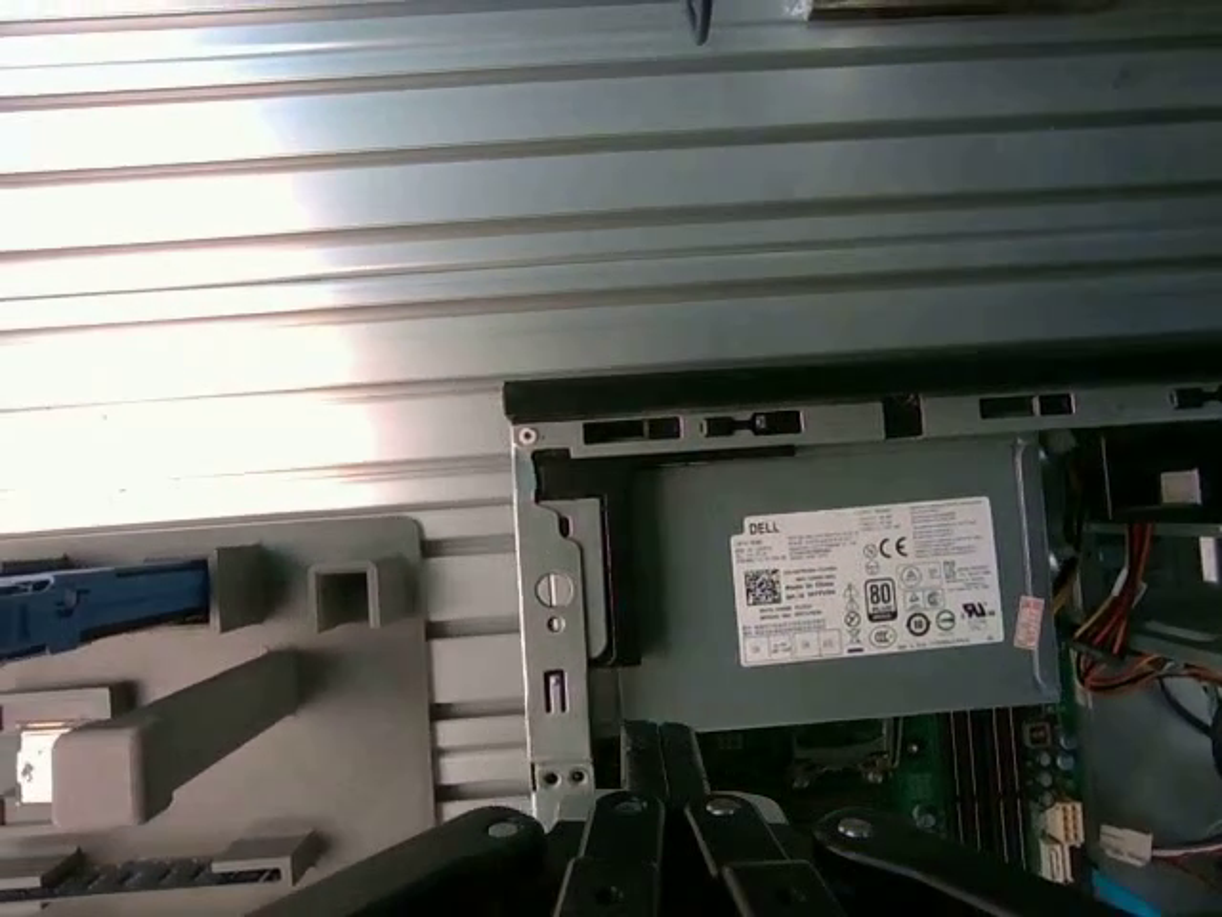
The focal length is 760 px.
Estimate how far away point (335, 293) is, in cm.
37.7
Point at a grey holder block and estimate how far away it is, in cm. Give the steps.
Position in the image: (358, 591)
Edges: (308, 600), (408, 589)
Size in pixels = √((408 − 308)² + (600 − 589)²) = 101 px
Real size ≈ 4.7 cm
Depth = focal length × real size ÷ size in pixels = 760 × 4.7 ÷ 101 = 35.4 cm
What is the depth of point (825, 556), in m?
0.216
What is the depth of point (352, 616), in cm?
35.1
